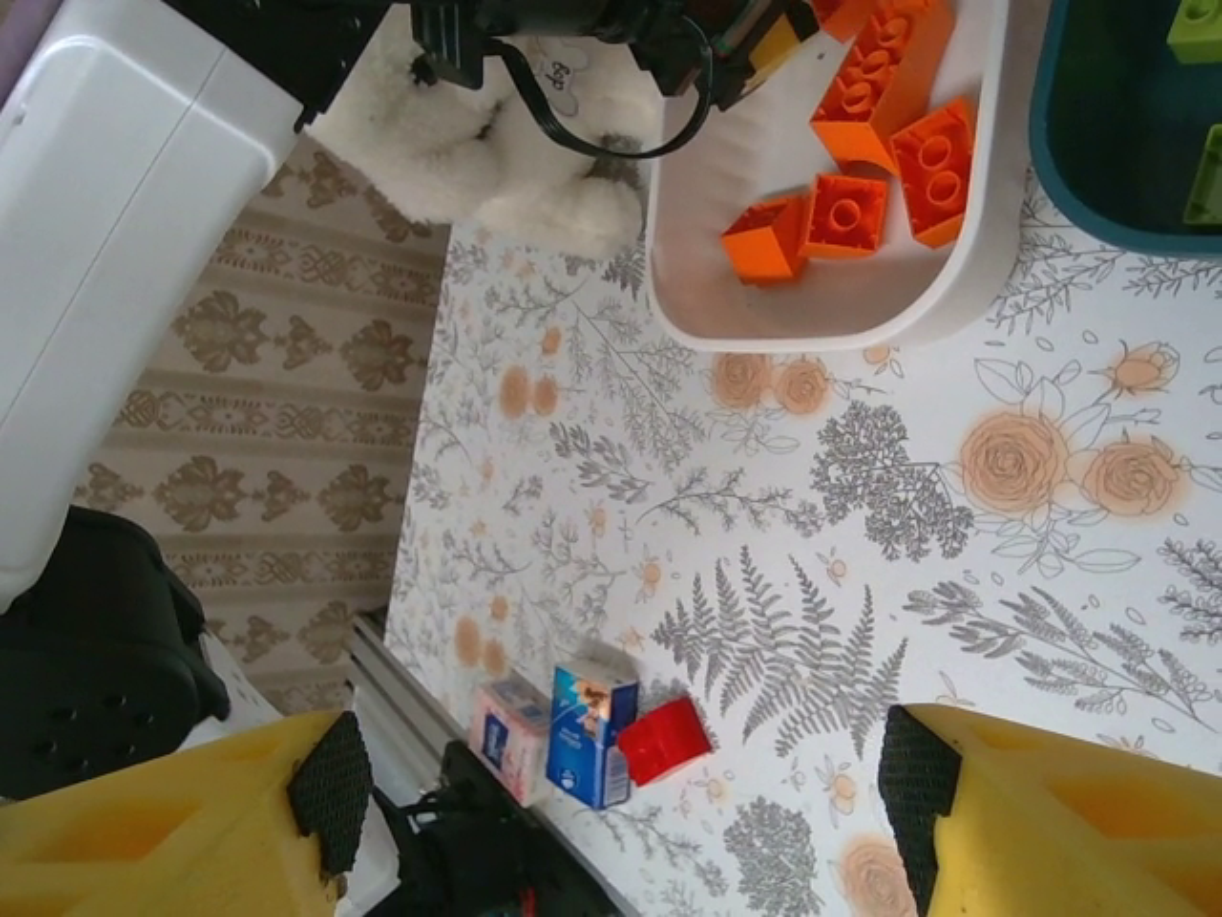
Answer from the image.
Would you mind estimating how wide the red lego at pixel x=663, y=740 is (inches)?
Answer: 1.2 in
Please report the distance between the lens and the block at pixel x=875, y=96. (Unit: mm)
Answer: 312 mm
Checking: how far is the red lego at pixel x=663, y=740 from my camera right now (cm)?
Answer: 40.4 cm
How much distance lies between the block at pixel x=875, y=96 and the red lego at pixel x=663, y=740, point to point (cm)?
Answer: 33.0 cm
